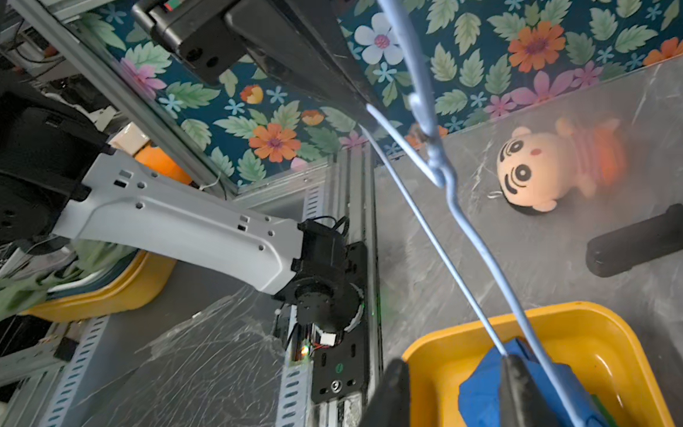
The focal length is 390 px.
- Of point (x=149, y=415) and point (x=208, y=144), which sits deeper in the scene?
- Point (x=208, y=144).
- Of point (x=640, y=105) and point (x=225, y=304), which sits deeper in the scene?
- Point (x=225, y=304).
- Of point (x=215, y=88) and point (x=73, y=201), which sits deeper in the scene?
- Point (x=215, y=88).
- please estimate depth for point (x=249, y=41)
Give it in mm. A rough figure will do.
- 195 millimeters.
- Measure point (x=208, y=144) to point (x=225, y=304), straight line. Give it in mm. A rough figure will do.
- 278 millimeters.
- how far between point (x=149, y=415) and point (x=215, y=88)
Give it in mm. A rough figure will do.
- 450 millimeters.
